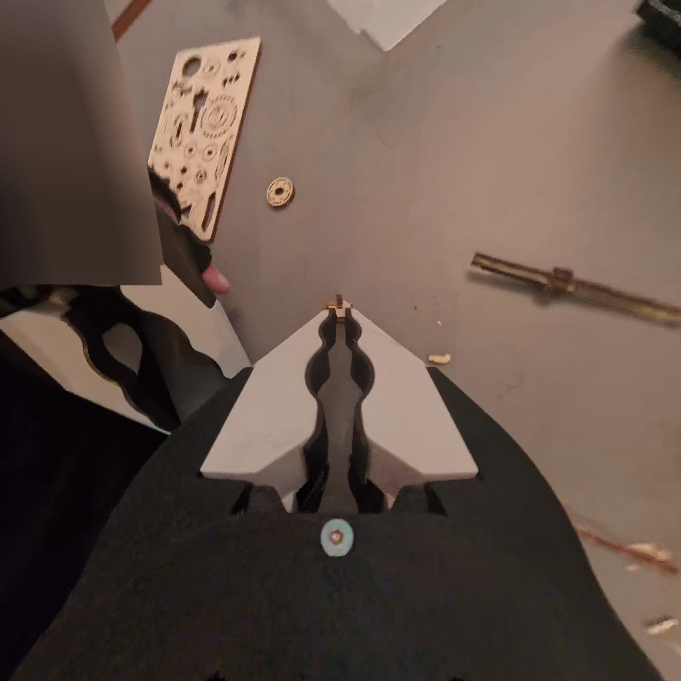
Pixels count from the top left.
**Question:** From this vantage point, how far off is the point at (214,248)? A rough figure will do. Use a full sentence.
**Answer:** From the lens, the point at (214,248) is about 0.22m away.

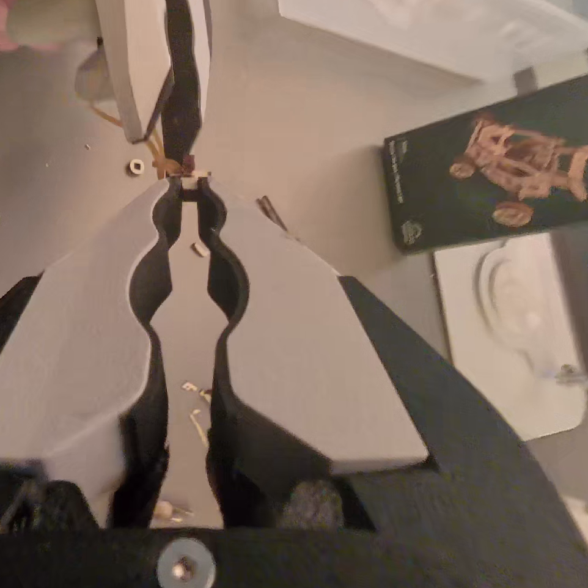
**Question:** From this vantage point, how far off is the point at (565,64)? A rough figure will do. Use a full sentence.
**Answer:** From the lens, the point at (565,64) is about 0.63m away.

